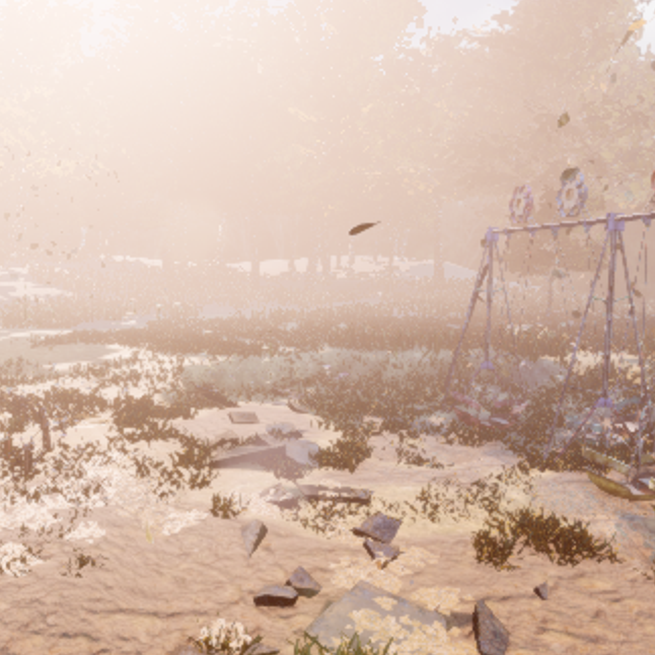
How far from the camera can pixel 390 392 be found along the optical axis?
1012 inches

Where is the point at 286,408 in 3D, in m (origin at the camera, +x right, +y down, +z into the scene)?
(-1.55, 2.87, 22.90)

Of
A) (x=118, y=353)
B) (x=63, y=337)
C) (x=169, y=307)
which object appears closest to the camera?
(x=118, y=353)

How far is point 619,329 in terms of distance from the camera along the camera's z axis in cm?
4019

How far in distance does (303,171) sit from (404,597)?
6291 cm

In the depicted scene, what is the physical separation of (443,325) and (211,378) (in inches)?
810

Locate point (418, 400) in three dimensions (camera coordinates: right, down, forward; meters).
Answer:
(3.07, 2.62, 23.88)

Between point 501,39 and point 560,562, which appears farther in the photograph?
point 501,39

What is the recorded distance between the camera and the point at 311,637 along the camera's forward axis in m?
8.71

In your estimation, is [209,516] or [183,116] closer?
[209,516]

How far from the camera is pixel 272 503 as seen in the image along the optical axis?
536 inches

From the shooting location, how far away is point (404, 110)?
73274mm

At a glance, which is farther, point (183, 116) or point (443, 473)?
point (183, 116)

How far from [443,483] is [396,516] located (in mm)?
2502

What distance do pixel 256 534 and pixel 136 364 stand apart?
17.1m

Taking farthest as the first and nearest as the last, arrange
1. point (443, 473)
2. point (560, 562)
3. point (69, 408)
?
point (69, 408)
point (443, 473)
point (560, 562)

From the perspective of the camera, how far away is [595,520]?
14.6m

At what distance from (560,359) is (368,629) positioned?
21.6m

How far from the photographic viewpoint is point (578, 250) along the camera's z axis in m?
45.2

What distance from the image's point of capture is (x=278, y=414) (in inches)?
863

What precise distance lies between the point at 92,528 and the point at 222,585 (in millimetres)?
2745

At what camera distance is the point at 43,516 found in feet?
37.6

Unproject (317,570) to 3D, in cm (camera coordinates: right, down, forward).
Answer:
(-23, 403, 1076)
